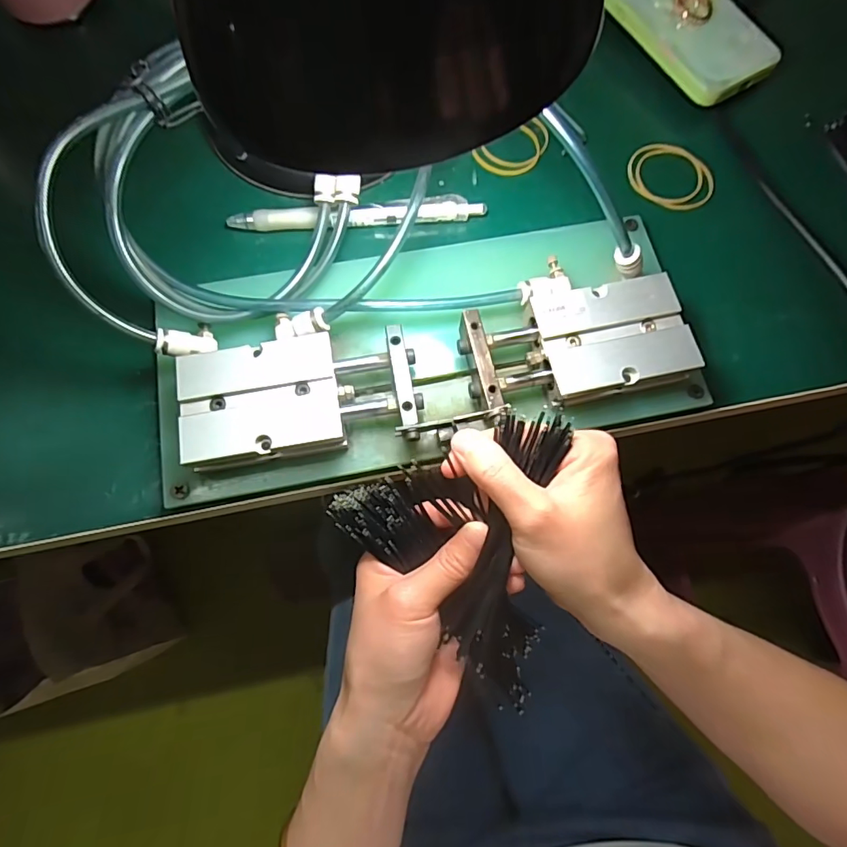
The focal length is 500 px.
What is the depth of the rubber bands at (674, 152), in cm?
30.9
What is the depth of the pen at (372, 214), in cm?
29.2
